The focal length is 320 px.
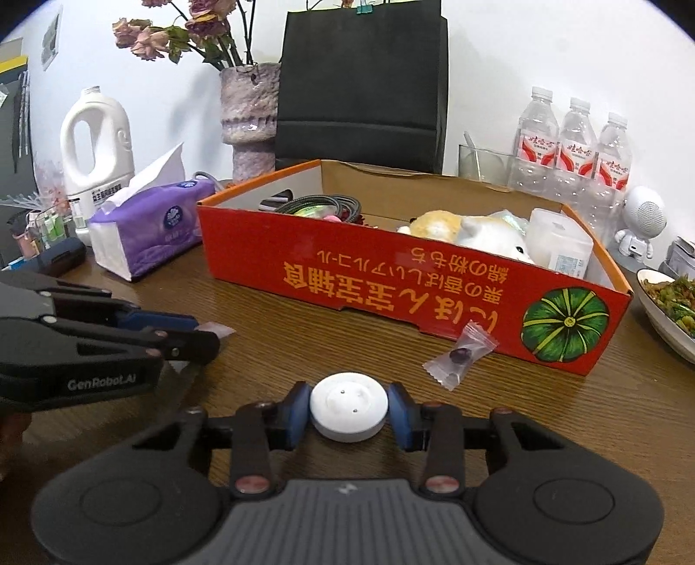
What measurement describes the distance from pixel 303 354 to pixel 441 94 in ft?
1.272

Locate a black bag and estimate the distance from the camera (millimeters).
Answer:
[361, 83], 369 millimeters

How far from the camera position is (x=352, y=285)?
0.220 meters

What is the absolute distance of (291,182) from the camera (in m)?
0.358

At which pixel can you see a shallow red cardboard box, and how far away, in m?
(391, 287), 0.208 m

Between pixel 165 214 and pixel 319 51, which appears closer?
pixel 165 214

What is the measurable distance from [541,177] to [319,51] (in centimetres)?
37.7

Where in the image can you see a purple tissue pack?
[152, 230]

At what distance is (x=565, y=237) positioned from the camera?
18.2 cm

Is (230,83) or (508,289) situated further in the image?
(230,83)

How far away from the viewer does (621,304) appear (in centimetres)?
14.5

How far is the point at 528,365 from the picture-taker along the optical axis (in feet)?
0.642

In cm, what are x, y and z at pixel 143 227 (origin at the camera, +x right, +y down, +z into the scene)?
(-20.2, -8.5, 26.4)

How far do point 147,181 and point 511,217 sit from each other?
1.232ft

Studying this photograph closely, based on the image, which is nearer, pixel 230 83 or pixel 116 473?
pixel 116 473

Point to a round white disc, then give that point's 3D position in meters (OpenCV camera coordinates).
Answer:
(348, 407), at (0.000, 0.046, 0.157)

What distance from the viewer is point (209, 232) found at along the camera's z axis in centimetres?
24.7

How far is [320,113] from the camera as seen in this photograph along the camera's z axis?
1.356 ft

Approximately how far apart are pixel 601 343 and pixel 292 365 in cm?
20.4

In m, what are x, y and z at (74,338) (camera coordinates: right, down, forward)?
(-0.112, 0.010, 0.096)

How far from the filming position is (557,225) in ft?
0.642
